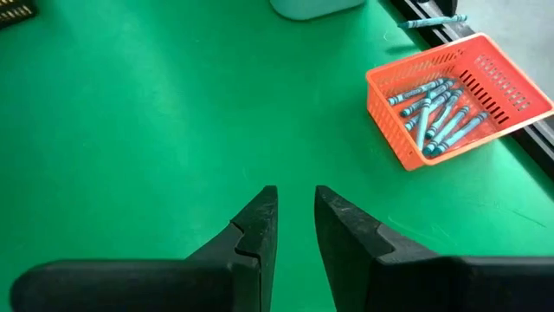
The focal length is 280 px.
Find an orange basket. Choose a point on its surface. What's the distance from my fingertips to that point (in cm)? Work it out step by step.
Where the fingertips would meet: at (301, 202), depth ≈ 10.9 cm
Orange basket: at (468, 61), depth ≈ 32.7 cm
Ahead = object depth - fingertip depth = 32.7 - 10.9 = 21.8 cm
Right of the fingertips ≈ 21.8 cm
Down from the fingertips ≈ -12.8 cm
Distance = √(ahead² + right² + down²) = √(21.8² + 21.8² + (-12.8)²) = 33.4 cm
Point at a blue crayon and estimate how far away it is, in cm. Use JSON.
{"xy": [473, 122], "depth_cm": 31.3}
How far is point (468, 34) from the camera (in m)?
0.377
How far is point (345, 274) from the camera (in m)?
0.078
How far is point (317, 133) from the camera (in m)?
0.325
